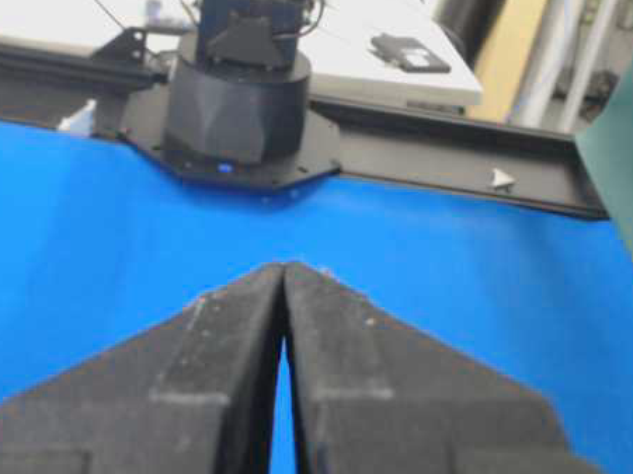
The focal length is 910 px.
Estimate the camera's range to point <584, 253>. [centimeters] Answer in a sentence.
Point <584, 253> has a depth from the camera of 80.2cm.
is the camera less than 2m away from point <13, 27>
yes
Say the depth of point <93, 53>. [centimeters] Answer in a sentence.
The camera sees point <93, 53> at a depth of 95.4cm.
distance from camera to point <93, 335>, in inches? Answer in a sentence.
Point <93, 335> sits 22.8in from the camera.
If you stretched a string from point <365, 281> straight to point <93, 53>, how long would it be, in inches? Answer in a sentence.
The real-world distance between point <365, 281> and point <93, 53> is approximately 17.2in.
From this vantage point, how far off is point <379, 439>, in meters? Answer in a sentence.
The depth of point <379, 439> is 0.083m.
